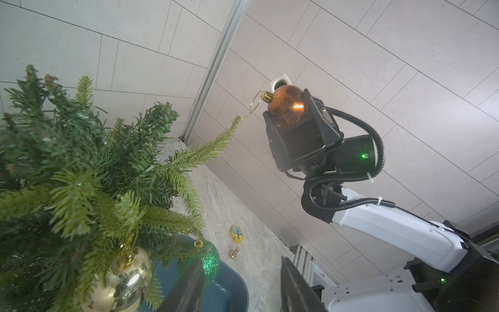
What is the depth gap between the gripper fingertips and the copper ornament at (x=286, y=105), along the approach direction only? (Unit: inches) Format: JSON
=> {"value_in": 6.2}
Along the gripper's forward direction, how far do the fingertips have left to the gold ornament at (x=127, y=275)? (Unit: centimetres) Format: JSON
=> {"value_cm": 2.8}
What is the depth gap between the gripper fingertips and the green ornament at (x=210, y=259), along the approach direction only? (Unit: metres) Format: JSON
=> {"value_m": 0.086}
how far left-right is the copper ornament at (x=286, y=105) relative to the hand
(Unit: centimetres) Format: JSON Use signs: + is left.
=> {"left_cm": -5.4}
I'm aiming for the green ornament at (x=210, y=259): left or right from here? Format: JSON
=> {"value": "left"}
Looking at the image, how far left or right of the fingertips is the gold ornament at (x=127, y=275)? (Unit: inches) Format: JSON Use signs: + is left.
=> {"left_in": 3.8}
